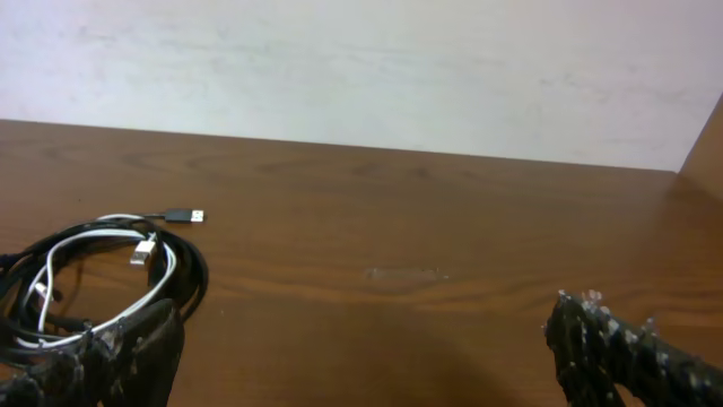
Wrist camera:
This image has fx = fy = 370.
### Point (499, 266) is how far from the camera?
That's 38.4 centimetres.

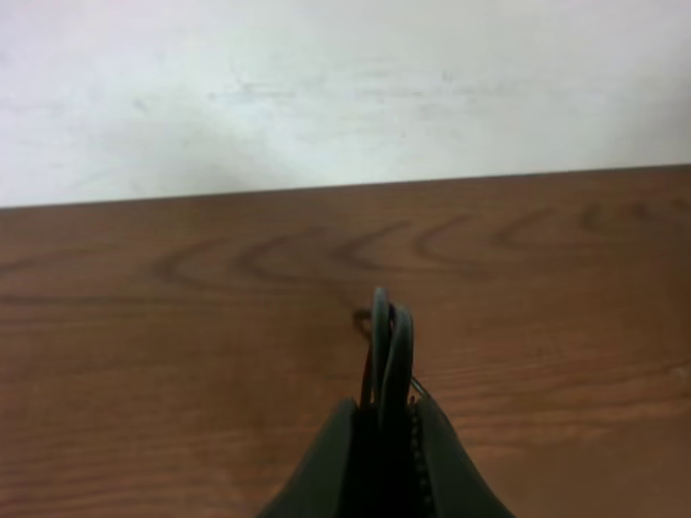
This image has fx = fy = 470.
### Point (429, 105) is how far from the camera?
That's 51.9 centimetres.

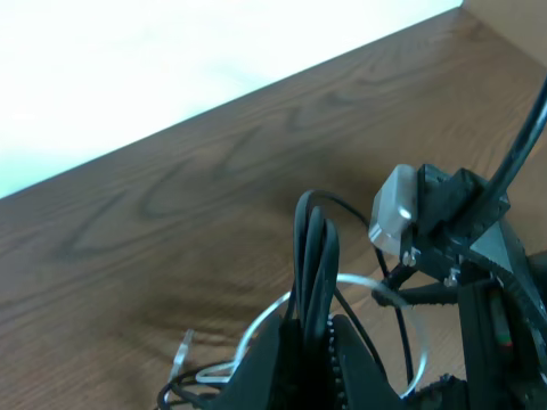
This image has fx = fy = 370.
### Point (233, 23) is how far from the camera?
That's 47.4 centimetres.

